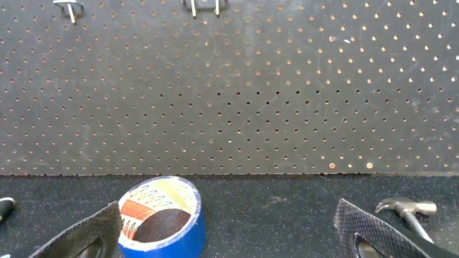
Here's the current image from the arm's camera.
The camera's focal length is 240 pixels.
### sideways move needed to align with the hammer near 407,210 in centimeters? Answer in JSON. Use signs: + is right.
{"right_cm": 19.7}

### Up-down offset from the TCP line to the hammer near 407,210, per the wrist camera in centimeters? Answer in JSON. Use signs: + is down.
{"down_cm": 12.6}

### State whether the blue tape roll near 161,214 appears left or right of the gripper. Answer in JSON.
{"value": "left"}

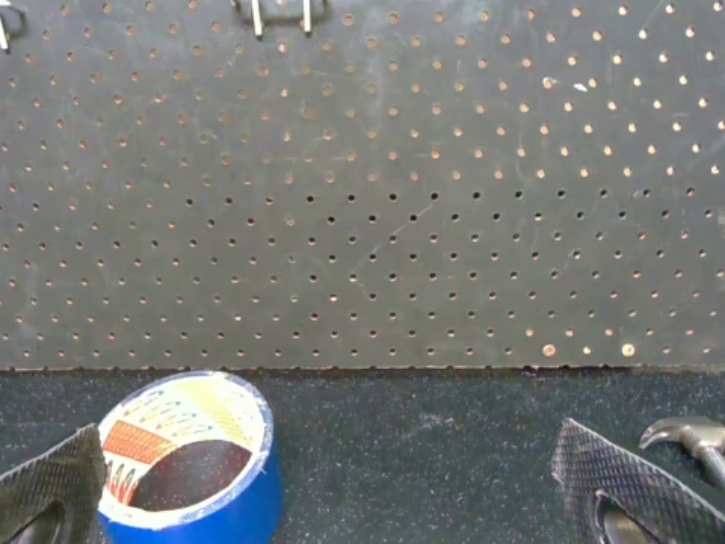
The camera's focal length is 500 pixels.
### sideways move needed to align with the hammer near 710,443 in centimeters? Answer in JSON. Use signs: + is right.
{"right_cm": 19.8}

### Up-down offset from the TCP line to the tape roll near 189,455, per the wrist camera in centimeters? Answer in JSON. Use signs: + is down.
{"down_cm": 14.7}

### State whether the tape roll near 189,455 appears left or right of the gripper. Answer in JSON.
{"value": "left"}

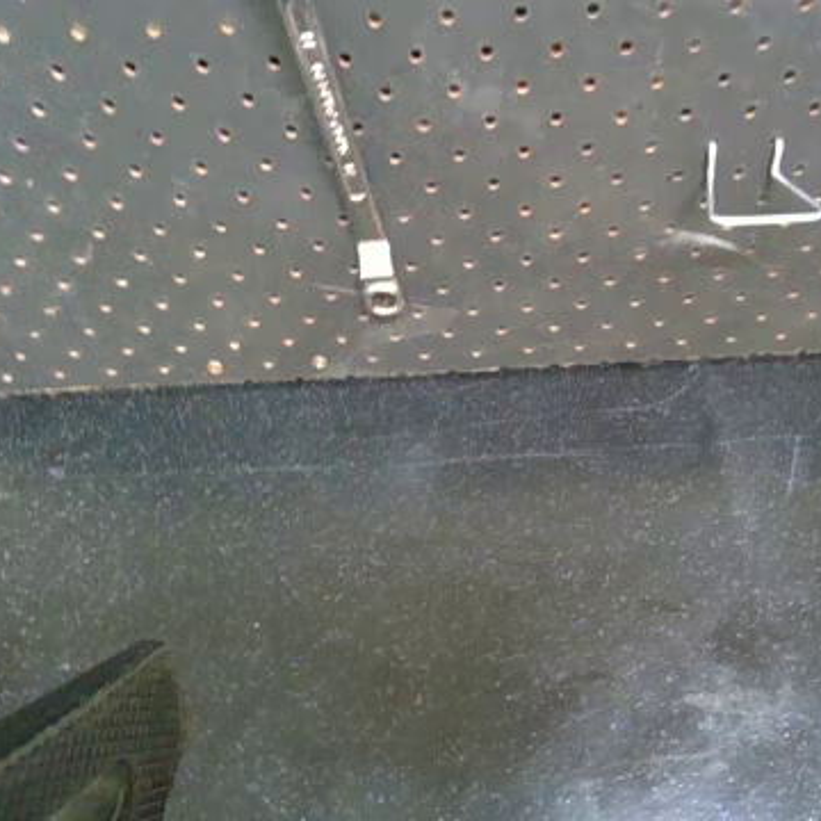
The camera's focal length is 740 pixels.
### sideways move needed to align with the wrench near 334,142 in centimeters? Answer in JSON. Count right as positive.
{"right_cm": -8.9}

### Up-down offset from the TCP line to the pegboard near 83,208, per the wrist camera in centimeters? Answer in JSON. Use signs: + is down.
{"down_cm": -1.4}

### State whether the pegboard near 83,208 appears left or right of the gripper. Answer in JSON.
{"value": "left"}

